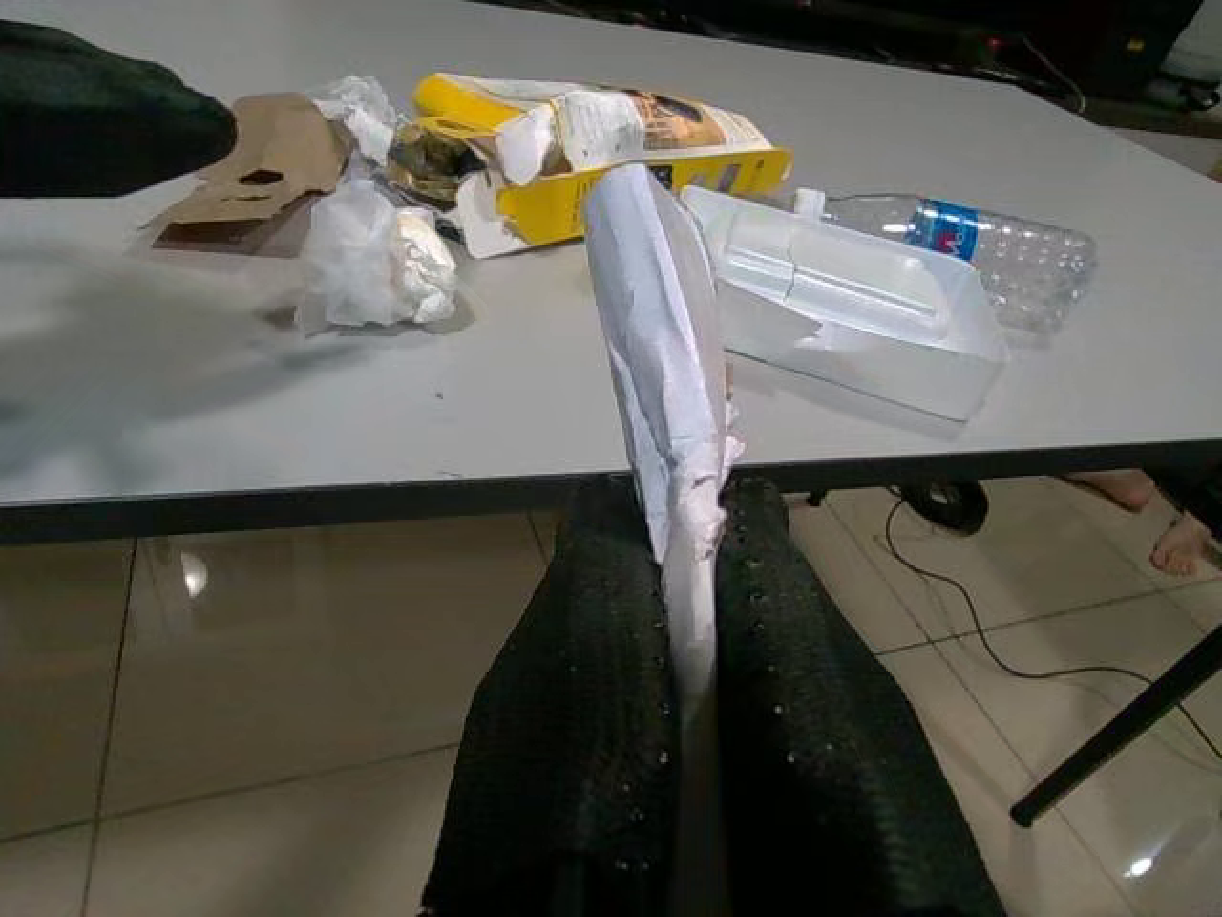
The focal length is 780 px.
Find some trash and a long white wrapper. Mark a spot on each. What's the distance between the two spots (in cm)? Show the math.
Trash: pixel (379, 268), depth ~ 26.6 cm
Long white wrapper: pixel (652, 268), depth ~ 9.0 cm
Gap across the image ~ 9.4 cm
Depth gap = 26.6 - 9.0 = 17.6 cm
Total distance = sqrt(gap across the image**2 + depth gap**2) = sqrt(9.4**2 + 17.6**2) = 20.0 cm
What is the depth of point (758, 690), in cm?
6.2
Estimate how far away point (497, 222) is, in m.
0.342
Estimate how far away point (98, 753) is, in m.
0.817
